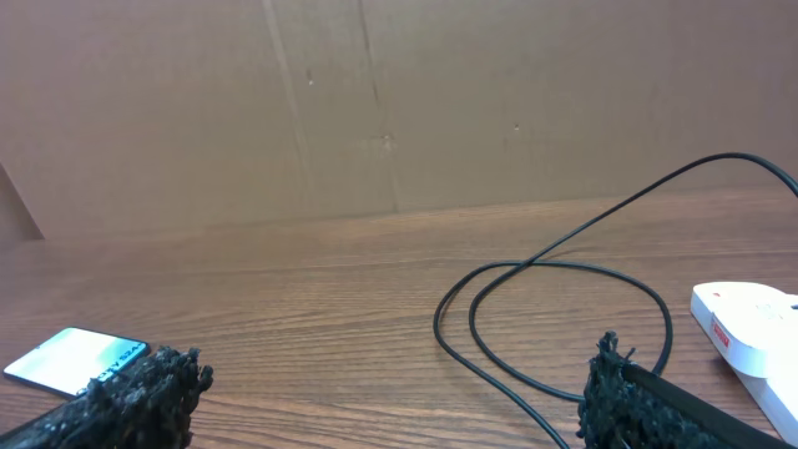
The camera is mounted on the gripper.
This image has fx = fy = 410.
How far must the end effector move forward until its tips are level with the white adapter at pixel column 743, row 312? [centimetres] around 15.6 cm
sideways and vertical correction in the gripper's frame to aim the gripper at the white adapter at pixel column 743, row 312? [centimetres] right: 23.9 cm and down: 10.0 cm
